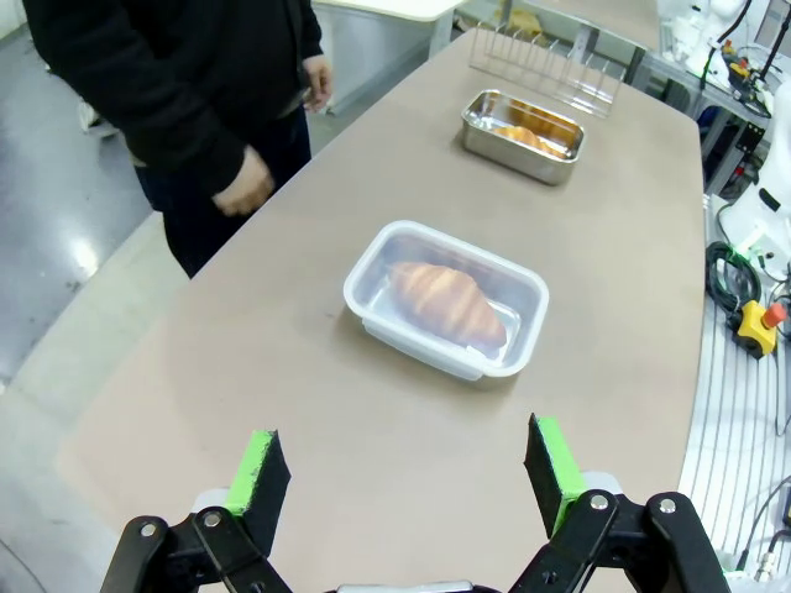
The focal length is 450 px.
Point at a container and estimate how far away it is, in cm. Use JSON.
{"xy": [514, 290], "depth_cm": 47.0}
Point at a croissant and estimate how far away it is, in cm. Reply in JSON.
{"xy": [440, 299], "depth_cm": 45.9}
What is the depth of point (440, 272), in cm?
47.6
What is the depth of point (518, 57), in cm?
87.6
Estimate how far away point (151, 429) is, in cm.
39.1
